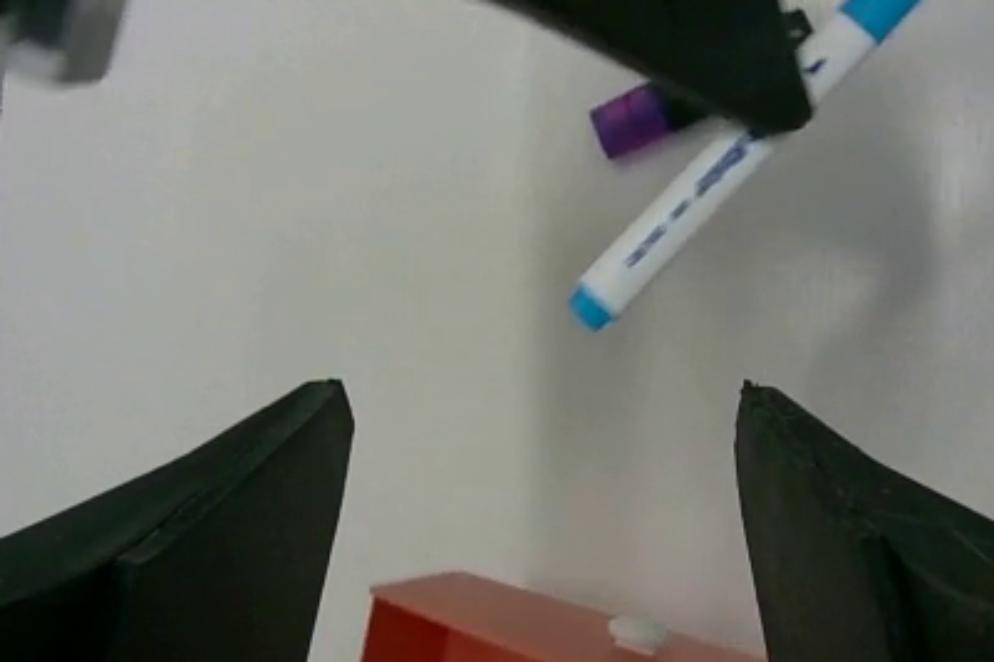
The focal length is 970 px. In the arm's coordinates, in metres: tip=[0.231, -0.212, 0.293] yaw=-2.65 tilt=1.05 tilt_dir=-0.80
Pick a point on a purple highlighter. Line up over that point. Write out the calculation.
Purple highlighter: at (635, 120)
Spot straight below the gripper: (856, 401)
Error right in the picture ≈ -0.087 m
Error up in the picture ≈ 0.126 m
Picture right, in the arm's axes = (cos(yaw), sin(yaw)) = (cos(-2.65), sin(-2.65)) = (-0.882, -0.472)
Picture up, in the arm's axes = (-sin(yaw), cos(yaw)) = (0.472, -0.882)
Move = error right × picture right + error up × picture up = -0.087 × (-0.882, -0.472) + 0.126 × (0.472, -0.882) = (0.136, -0.070) m
Goal = tip + move = (0.231, -0.212) + (0.136, -0.070) = (0.367, -0.282) m
Distance to move = √(0.136² + (-0.070)²) = 0.153 m
Lined up before moving (within 0.02 m)? 0.153 ≥ 0.02, so no
